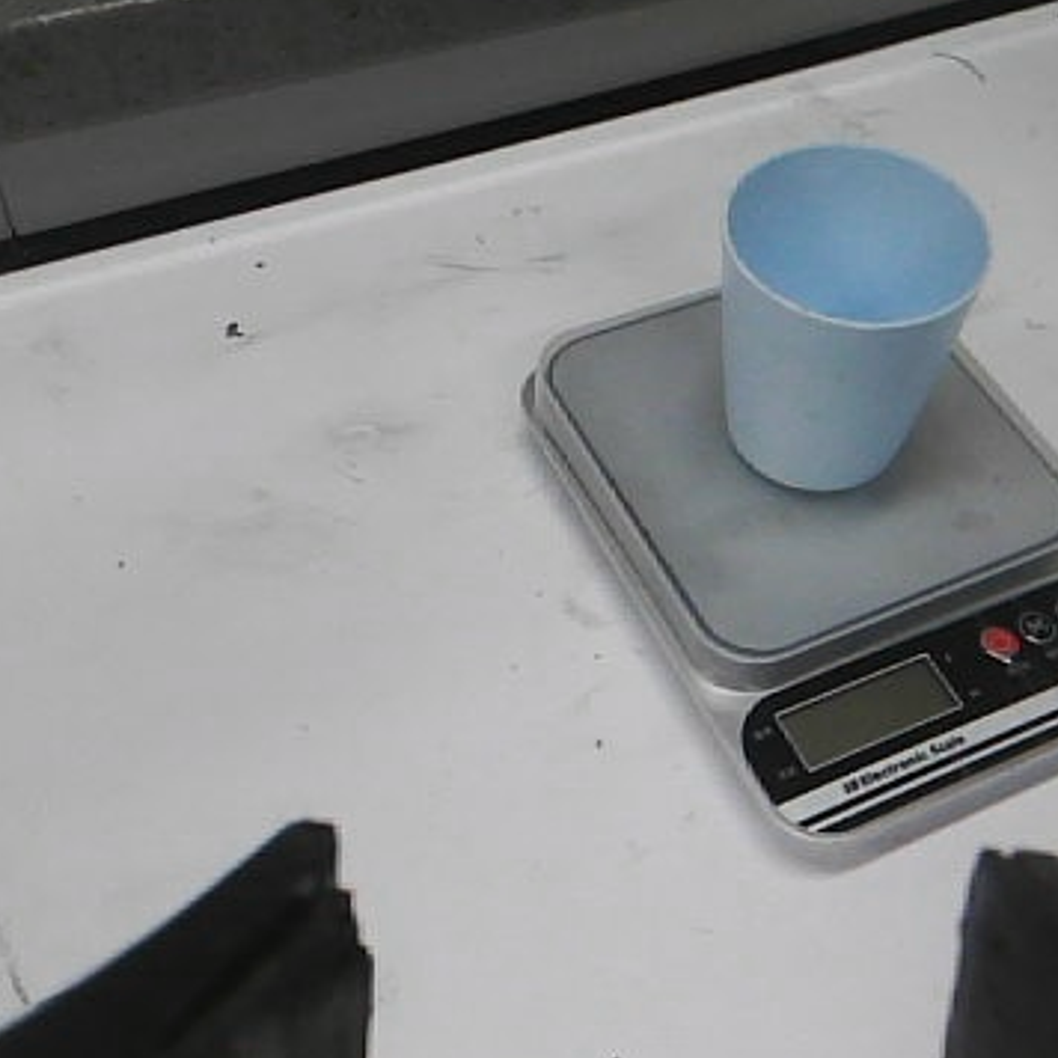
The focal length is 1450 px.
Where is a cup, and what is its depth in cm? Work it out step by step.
Pixel: (851, 245)
Opposite edges: (855, 147), (855, 485)
Size in pixels = 485 - 147 = 338 px
Real size ≈ 9.9 cm
Depth = focal length × real size / size in pixels = 1450 × 9.9 / 338 = 42.5 cm
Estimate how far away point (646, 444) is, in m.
0.463
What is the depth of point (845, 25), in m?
0.667
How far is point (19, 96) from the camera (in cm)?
48.5
